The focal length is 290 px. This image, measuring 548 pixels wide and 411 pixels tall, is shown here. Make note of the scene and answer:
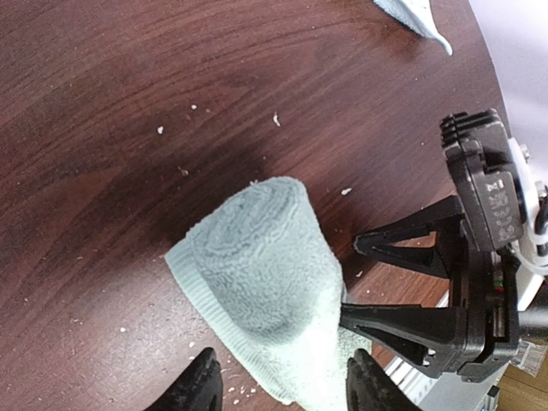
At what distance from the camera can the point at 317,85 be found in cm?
17.4

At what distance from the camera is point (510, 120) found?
0.35 meters

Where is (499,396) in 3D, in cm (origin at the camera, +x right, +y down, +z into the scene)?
(64.2, 53.5, 56.3)

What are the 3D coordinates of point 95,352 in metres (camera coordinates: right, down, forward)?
(-0.104, 0.077, 0.126)

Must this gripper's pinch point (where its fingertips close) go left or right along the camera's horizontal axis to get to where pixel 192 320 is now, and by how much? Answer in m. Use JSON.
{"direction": "left", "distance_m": 0.052}

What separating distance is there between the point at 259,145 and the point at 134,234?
84 mm

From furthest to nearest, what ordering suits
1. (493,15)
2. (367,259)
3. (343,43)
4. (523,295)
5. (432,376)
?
1. (493,15)
2. (367,259)
3. (343,43)
4. (432,376)
5. (523,295)

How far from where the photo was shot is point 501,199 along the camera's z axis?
0.255 feet

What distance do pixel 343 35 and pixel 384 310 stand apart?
186 mm

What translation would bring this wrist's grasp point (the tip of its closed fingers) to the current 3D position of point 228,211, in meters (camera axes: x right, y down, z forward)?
(-0.024, -0.054, 0.029)

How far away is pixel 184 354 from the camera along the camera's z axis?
152 millimetres

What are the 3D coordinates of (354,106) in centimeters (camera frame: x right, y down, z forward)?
(5.1, -7.6, 19.0)

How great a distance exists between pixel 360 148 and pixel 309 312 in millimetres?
127

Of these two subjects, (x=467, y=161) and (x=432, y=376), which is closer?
(x=467, y=161)

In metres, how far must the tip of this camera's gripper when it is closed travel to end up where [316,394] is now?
0.07

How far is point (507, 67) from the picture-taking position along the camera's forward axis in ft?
0.99

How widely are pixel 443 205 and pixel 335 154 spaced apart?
0.257 feet

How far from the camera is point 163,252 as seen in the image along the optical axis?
0.466 ft

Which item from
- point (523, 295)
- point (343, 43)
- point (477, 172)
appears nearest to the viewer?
point (477, 172)

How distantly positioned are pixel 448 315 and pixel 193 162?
0.489ft

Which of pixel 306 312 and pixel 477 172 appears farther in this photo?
pixel 306 312

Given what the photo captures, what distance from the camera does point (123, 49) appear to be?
118 mm

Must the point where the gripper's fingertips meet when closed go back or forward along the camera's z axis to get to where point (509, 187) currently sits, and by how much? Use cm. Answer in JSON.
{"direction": "back", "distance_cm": 2.0}

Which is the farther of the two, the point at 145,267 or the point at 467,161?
the point at 145,267

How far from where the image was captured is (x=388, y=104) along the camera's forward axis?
20.6 cm

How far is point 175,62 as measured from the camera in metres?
0.13

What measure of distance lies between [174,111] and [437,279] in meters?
0.28
